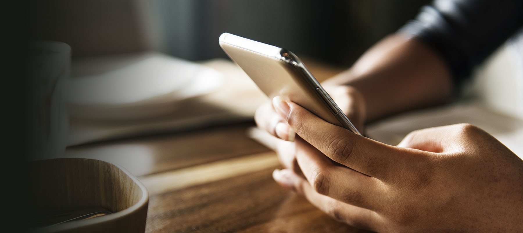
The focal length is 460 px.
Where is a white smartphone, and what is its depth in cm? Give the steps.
Position in the image: (283, 76)
Edge pixels: (221, 34), (360, 134)
Apparent size = √((360 − 221)² + (134 − 34)²) = 171 px
True size ≈ 11.5 cm
Distance = focal length × true size ÷ apparent size = 460 × 11.5 ÷ 171 = 30.9 cm
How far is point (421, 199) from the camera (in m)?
0.331
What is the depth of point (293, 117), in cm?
34.5
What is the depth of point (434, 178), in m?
0.328
